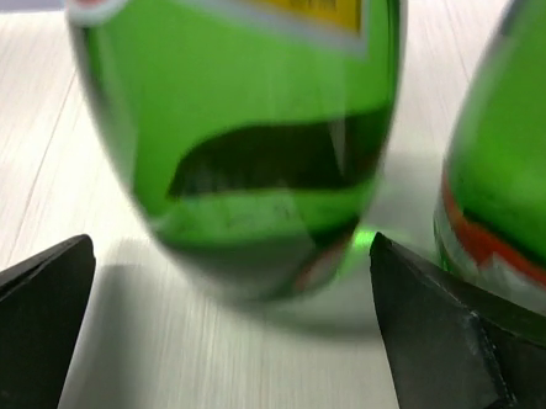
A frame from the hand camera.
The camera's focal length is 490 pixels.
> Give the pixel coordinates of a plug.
I can't tell, because I don't see any plug.
> Is the surface at (287, 387) out past 3 inches from the camera?
yes
> Is it more than 2.5 inches from the camera to the surface at (403, 366)?
yes
